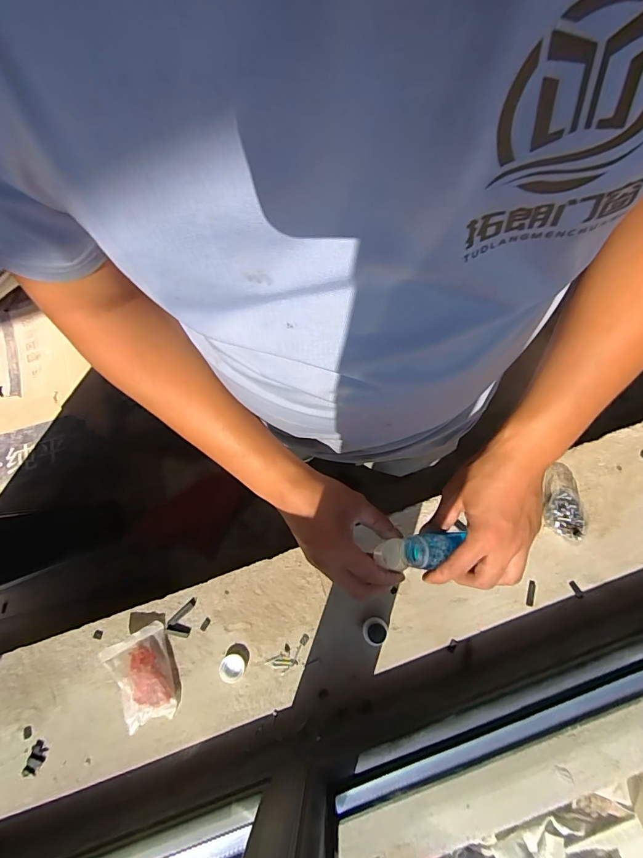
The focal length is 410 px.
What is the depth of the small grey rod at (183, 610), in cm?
55.2
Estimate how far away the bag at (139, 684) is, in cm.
51.9
